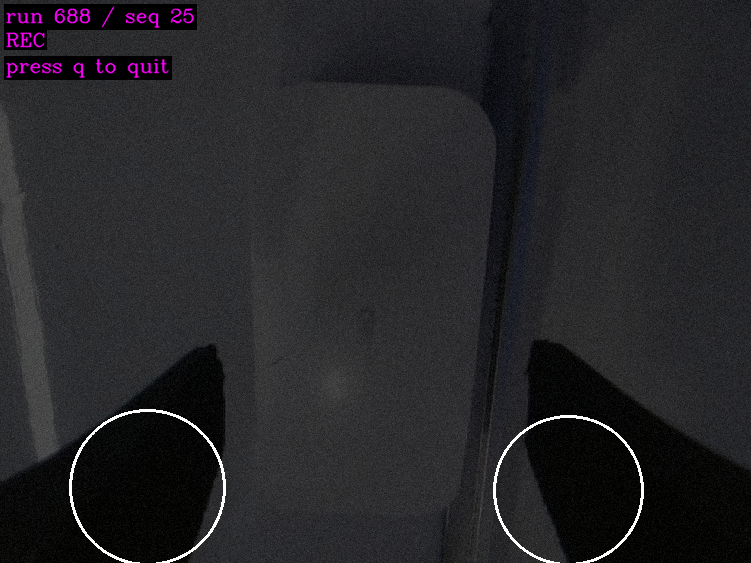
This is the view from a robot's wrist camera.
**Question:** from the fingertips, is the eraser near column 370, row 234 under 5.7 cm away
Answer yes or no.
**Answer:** Yes.

